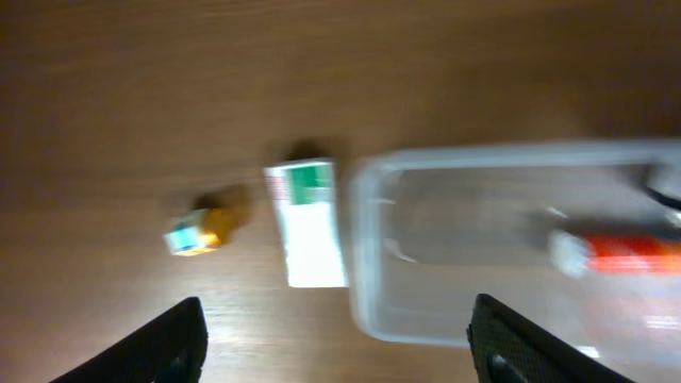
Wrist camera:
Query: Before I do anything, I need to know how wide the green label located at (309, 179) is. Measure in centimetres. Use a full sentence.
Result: The width of the green label located at (309, 179) is 3.6 cm.
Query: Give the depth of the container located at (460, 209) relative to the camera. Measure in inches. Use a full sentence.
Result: From where the picture was taken, the container located at (460, 209) is about 12.3 in away.
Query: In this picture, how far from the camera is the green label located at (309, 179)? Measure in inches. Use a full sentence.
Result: Relative to the camera, the green label located at (309, 179) sits at a depth of 11.9 in.
